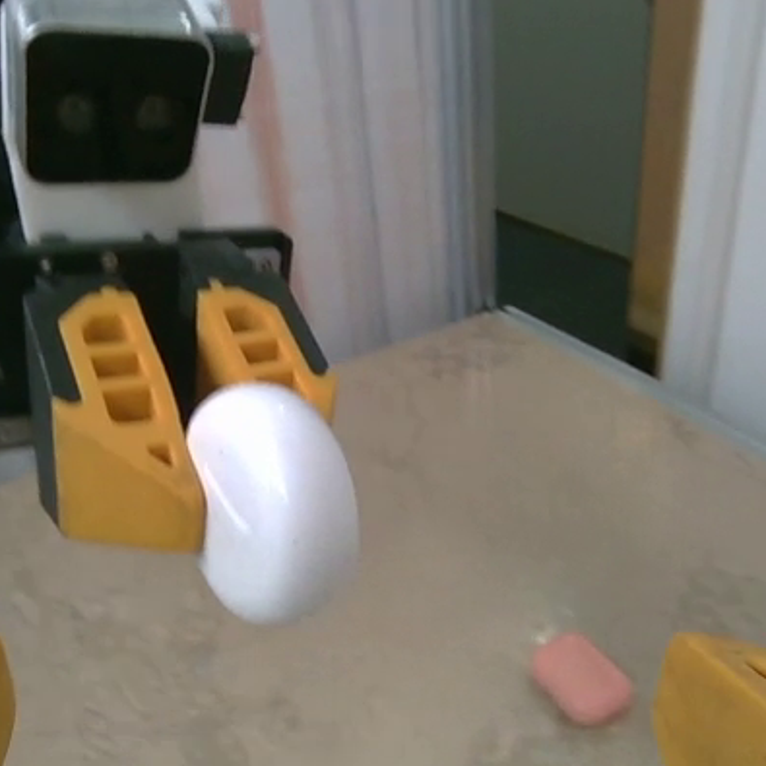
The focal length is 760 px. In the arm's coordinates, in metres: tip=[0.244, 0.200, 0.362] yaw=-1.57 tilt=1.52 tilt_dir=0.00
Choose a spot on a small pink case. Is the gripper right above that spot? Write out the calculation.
Small pink case: at (582, 679)
Where the gripper would land: below the picture
Gap right in the picture ≈ 0.115 m
Gap up in the picture ≈ 0.260 m
Picture right, in the arm's axes = (cos(yaw), sin(yaw)) = (cos(-1.57), sin(-1.57)) = (0.001, -1.000)
Picture up, in the arm's axes = (-sin(yaw), cos(yaw)) = (1.000, 0.001)
Move = gap right · picture right + gap up · picture up = 0.115 · (0.001, -1.000) + 0.260 · (1.000, 0.001) = (0.260, -0.115) m
Target = tip + move = (0.244, 0.200) + (0.260, -0.115) = (0.504, 0.085) m
Distance to move = √(0.260² + (-0.115)²) = 0.284 m
Lined up (within 0.02 m)? 0.284 ≥ 0.02, so no
